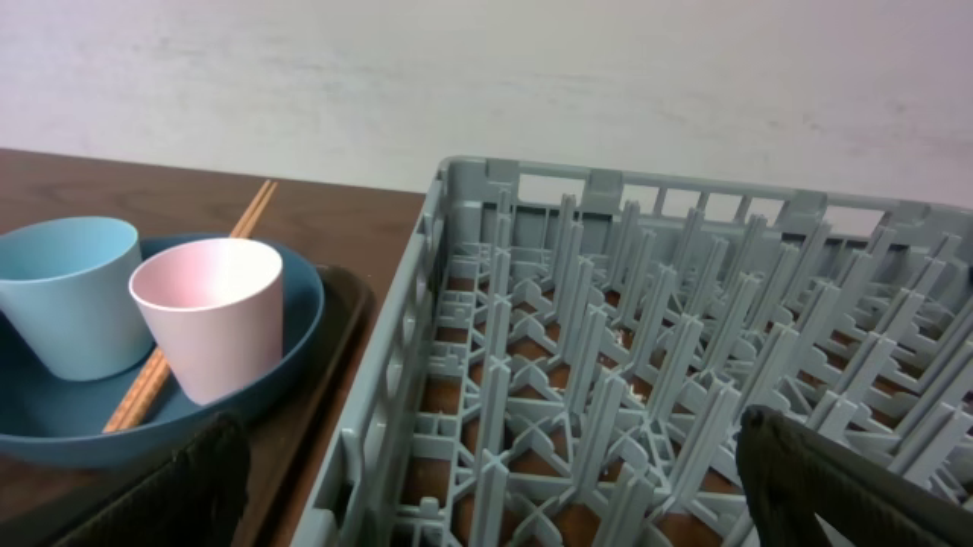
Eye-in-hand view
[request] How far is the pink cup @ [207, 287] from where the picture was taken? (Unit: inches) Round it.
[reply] about 12 inches
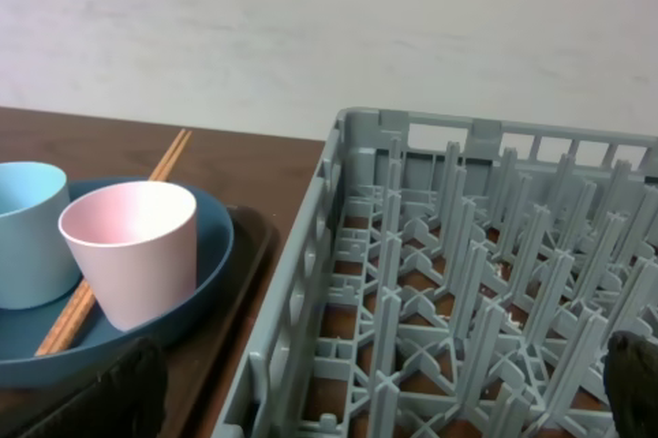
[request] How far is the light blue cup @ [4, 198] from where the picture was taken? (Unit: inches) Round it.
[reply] about 12 inches
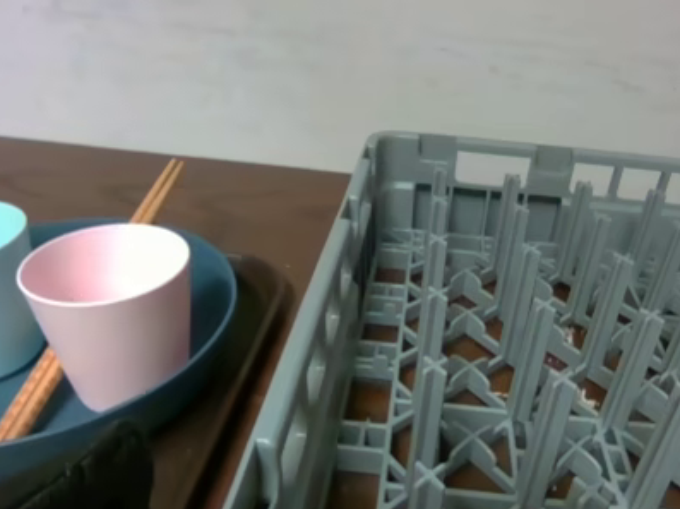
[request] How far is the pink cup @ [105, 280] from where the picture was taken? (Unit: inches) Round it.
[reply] about 12 inches
